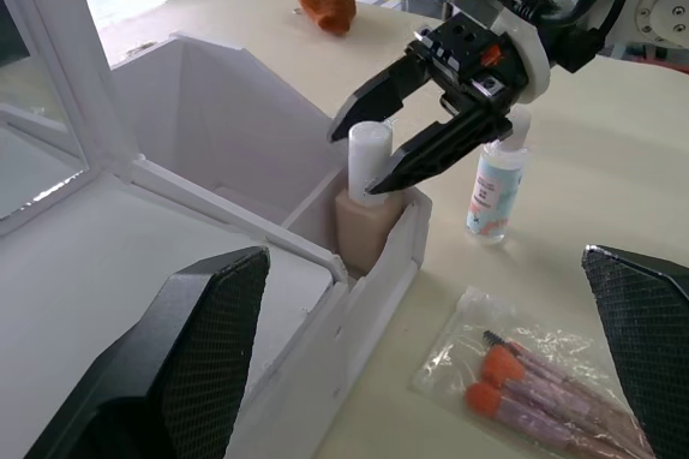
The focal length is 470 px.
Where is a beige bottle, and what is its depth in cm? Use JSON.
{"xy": [366, 216], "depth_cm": 27.4}
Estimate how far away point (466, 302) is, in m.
0.336
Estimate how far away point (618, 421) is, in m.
0.266
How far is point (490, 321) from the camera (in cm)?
32.3
